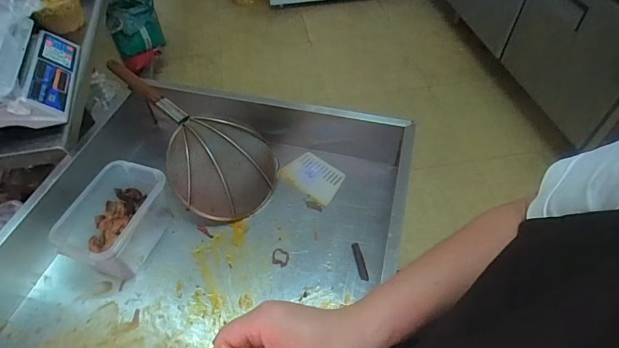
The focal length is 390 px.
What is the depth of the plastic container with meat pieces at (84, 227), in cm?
90.1
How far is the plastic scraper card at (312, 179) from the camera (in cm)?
106.3
